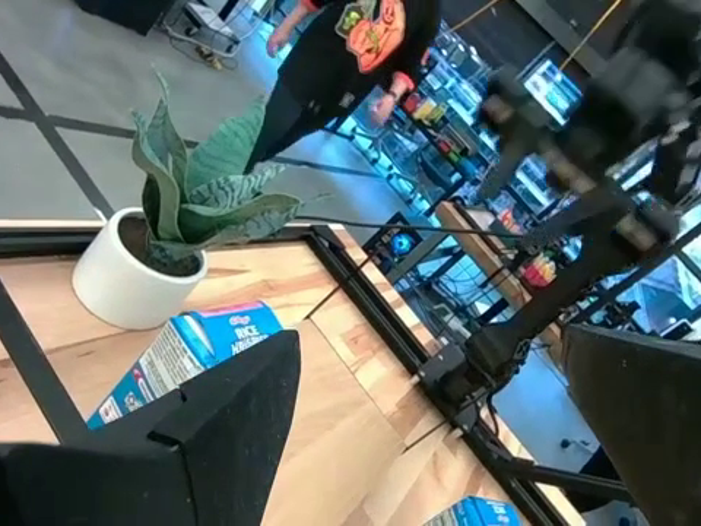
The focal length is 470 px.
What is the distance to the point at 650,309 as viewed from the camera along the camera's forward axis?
3.811m

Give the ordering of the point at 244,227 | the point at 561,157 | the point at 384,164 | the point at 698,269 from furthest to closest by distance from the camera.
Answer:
1. the point at 384,164
2. the point at 698,269
3. the point at 244,227
4. the point at 561,157

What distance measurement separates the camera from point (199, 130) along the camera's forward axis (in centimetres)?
301.9

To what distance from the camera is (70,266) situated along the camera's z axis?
47.1 centimetres

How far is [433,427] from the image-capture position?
715 mm

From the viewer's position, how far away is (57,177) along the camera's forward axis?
189.3 cm

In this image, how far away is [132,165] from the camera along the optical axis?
2.274 meters

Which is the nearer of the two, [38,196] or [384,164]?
[38,196]

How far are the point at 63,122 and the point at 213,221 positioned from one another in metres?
2.170

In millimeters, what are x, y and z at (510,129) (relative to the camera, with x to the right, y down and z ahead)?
(124, -103, 357)

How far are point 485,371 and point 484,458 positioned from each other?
151 mm

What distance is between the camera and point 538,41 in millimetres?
4026

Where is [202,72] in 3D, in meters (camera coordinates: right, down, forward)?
(-1.127, -1.460, 3.718)

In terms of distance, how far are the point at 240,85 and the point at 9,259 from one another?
4.047m

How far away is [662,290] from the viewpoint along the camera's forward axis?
3765mm

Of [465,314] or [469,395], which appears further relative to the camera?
[465,314]

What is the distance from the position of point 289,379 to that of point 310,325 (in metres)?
0.499

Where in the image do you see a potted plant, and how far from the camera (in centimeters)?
[155,233], 43.4 centimeters
